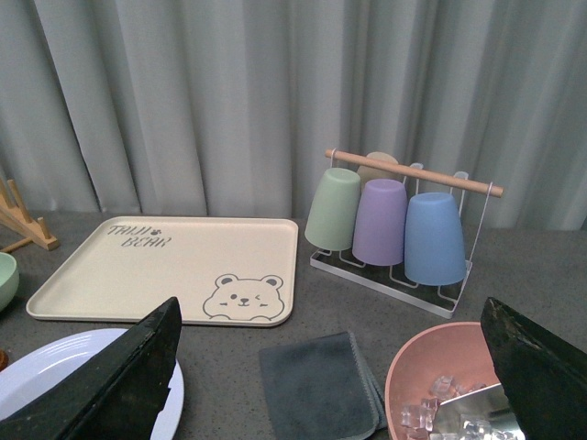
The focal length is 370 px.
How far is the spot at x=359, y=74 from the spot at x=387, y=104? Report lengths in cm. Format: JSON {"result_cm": 7.0}
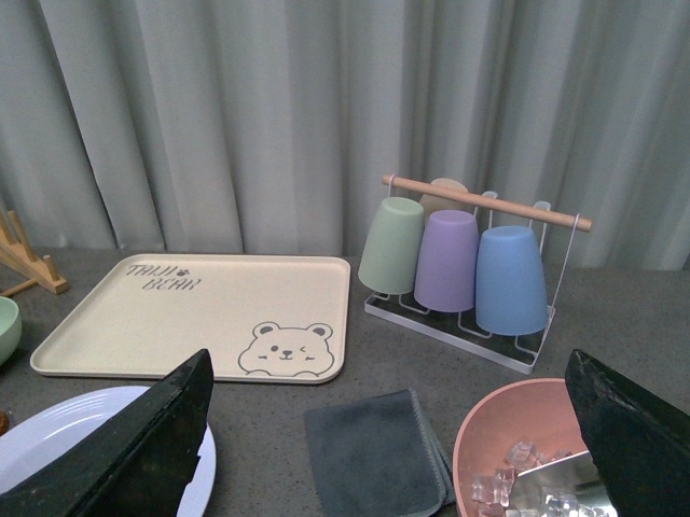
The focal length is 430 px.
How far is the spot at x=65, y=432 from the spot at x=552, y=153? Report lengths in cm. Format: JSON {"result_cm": 70.9}
